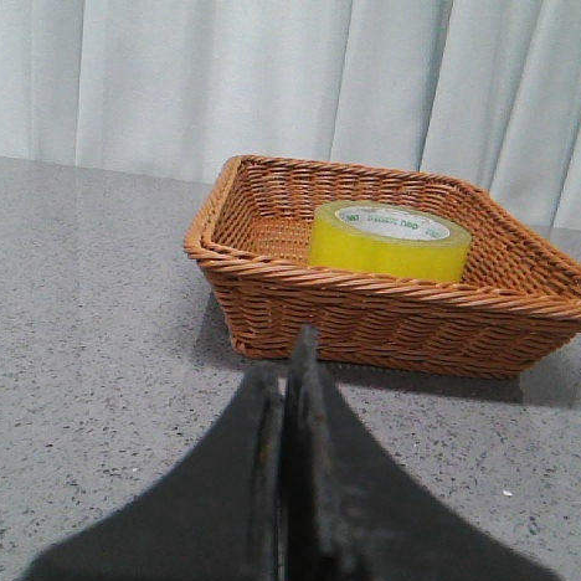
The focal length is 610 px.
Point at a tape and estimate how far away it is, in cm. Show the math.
Location: (368, 236)
Edges: (313, 229), (467, 251)
Span in pixels = √((467 − 313)² + (251 − 229)²) = 156 px
Physical span ≈ 10.3 cm
Distance from the camera = focal length × physical span ÷ span in pixels = 610 × 10.3 ÷ 156 = 40.3 cm
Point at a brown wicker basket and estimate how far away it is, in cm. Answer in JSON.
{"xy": [522, 298], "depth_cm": 30.9}
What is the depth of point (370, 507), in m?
0.069
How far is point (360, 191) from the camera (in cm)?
61.3
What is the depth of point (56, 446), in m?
0.257
